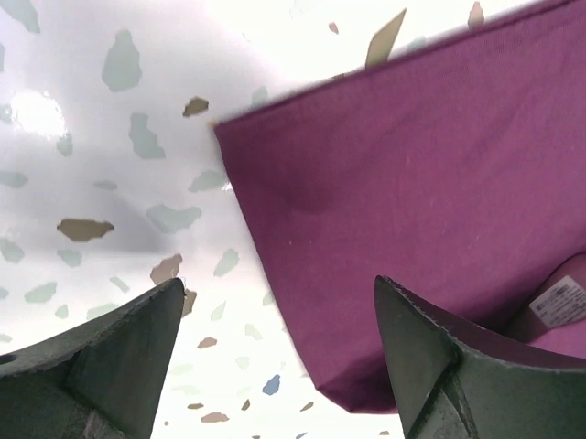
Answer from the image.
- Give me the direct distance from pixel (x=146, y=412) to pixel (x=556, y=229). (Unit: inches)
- Straight line: 11.1 in.
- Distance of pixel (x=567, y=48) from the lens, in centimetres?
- Somewhere near 17.3 cm.
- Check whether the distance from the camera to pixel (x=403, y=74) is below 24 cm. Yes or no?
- Yes
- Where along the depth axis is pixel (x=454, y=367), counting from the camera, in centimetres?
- Its depth is about 7.6 cm.
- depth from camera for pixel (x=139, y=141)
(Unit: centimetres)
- It's 13.3 cm away.
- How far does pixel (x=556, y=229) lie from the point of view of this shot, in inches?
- It's about 10.1 in away.
